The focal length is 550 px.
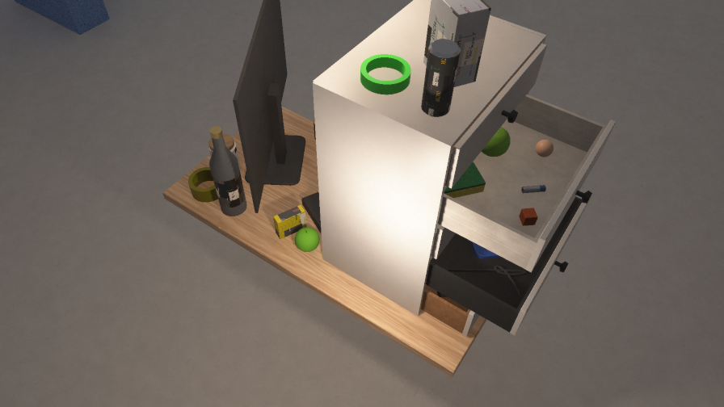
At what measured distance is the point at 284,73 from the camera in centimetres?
181.6

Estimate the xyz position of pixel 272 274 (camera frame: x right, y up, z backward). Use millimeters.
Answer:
(-382, -306, -2366)

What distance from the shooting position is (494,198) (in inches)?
46.89

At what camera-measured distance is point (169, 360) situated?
82.89 inches

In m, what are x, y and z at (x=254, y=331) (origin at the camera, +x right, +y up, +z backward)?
(-0.428, -0.508, -2.192)

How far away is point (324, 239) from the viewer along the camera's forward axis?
4.723ft

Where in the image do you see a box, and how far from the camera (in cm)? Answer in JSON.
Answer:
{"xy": [460, 29], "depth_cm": 96.7}

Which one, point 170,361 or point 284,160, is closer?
point 284,160

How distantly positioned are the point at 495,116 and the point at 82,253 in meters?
2.04

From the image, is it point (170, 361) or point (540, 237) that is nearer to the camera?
point (540, 237)

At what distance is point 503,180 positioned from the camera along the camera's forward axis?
1.23 m

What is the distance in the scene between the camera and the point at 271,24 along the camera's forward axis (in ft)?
5.10

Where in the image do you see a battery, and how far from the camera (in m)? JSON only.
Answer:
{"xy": [533, 189], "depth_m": 1.194}

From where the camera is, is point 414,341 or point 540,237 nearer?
point 540,237

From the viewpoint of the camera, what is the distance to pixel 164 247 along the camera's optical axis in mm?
2449

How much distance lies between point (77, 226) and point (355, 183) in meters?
1.84

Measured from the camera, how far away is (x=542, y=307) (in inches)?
90.13

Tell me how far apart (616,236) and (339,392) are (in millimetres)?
1454

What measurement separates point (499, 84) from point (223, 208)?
2.891 feet
